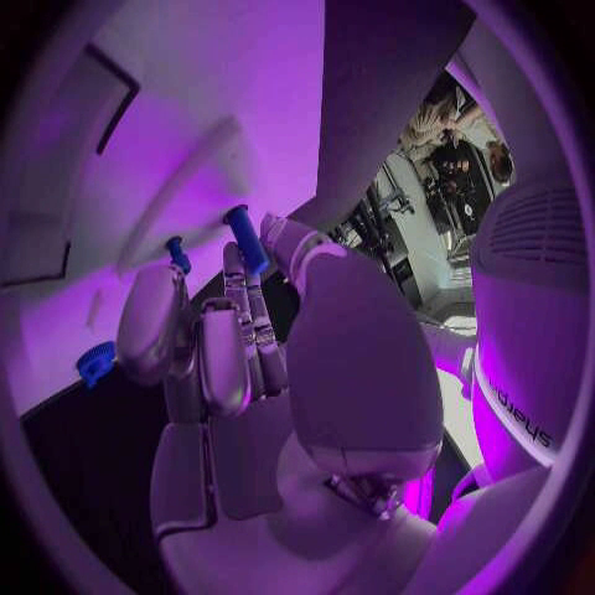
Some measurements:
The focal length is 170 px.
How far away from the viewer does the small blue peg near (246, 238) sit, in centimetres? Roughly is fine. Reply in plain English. The z-distance from the camera to the small blue peg near (246, 238) is 12 centimetres.
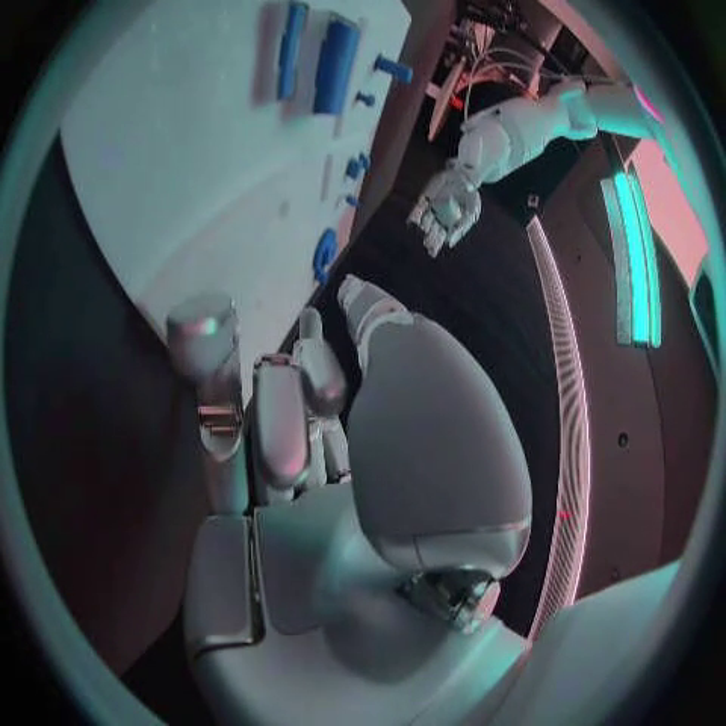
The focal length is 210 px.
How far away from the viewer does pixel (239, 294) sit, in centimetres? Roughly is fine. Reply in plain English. The z-distance from the camera to pixel (239, 294) is 17 centimetres.
